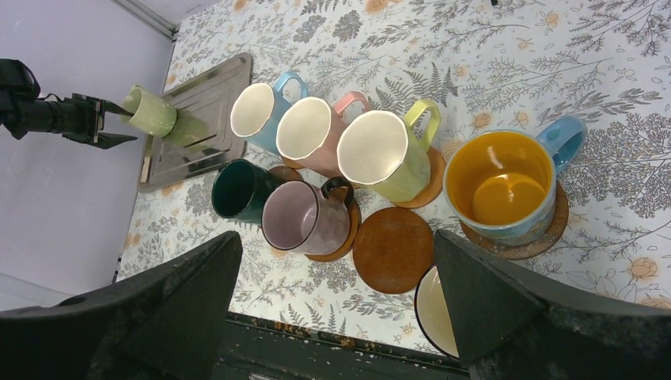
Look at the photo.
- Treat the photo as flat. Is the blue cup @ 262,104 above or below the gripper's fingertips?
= Above
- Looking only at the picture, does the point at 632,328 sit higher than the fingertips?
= No
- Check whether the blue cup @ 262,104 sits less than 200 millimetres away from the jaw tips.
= No
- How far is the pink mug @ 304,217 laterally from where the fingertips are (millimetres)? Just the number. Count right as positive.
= -50
